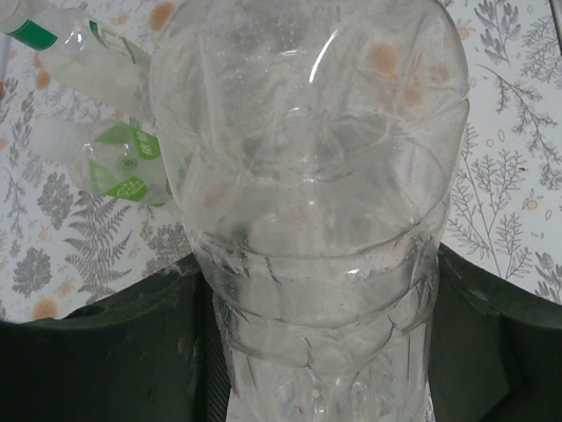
Question: Which word should go in the gap of 'in real life, the white-capped bottle at (111,158) is ___ than the white cap at (57,140)', smaller or bigger?
Answer: bigger

Question: Which way should the gripper drift, left or right, to bump into the white cap at (57,140)?
Answer: left

